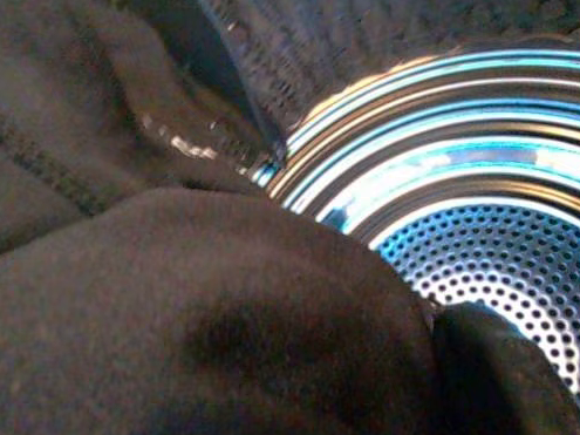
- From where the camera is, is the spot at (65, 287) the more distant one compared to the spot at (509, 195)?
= No
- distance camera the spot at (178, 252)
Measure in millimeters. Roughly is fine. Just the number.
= 64
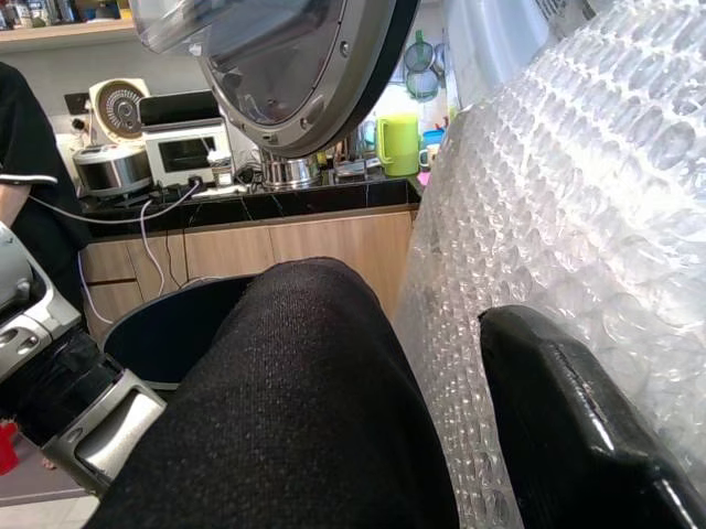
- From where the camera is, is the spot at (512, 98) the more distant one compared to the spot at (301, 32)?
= No
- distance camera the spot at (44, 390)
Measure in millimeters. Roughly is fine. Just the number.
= 226
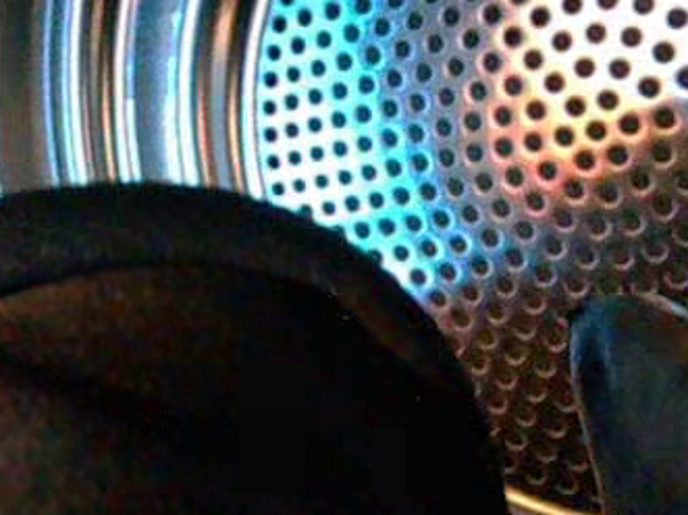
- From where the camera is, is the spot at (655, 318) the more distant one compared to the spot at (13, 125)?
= No
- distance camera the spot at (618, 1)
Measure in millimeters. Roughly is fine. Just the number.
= 331
